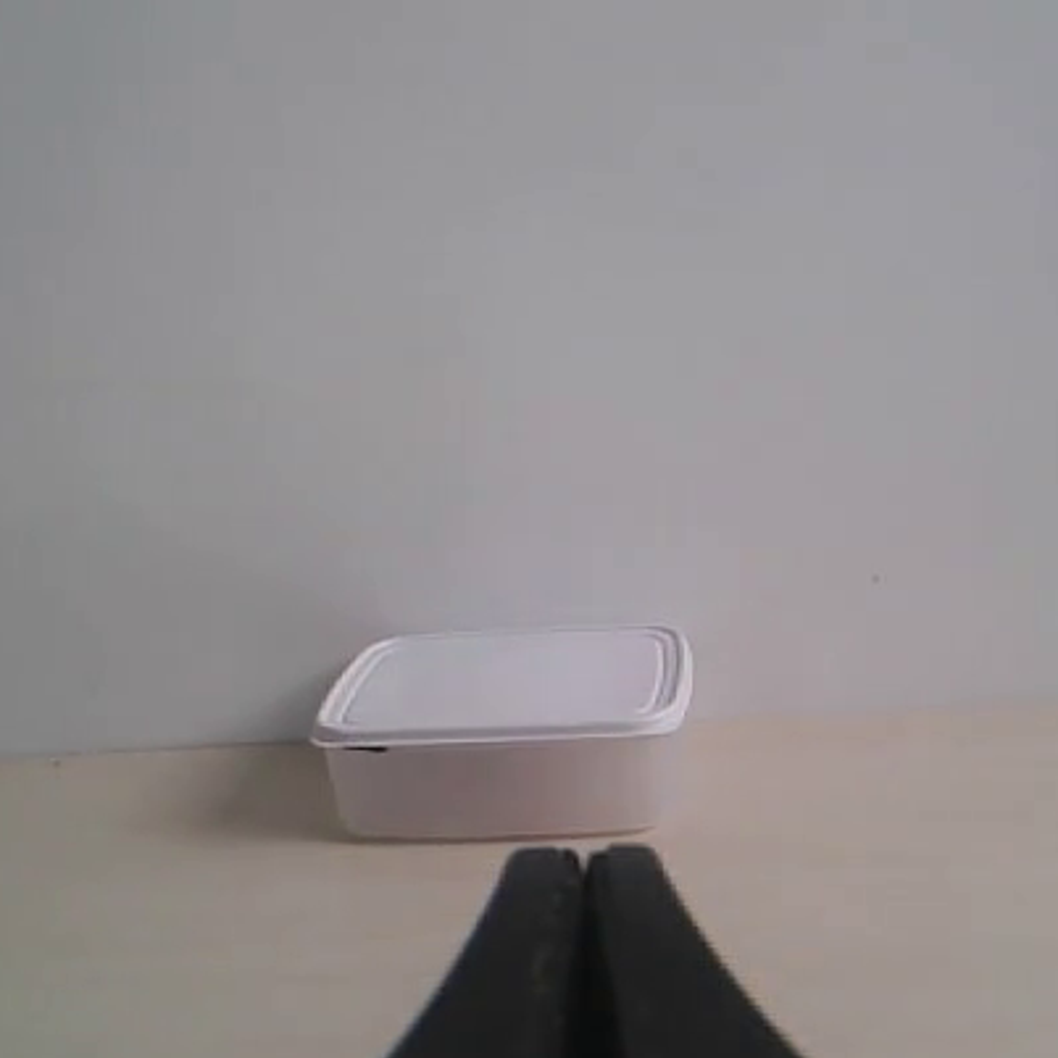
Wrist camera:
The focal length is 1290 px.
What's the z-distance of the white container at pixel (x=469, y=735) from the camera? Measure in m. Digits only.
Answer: 0.592
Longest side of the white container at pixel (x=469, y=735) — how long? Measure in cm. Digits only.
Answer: 16.9
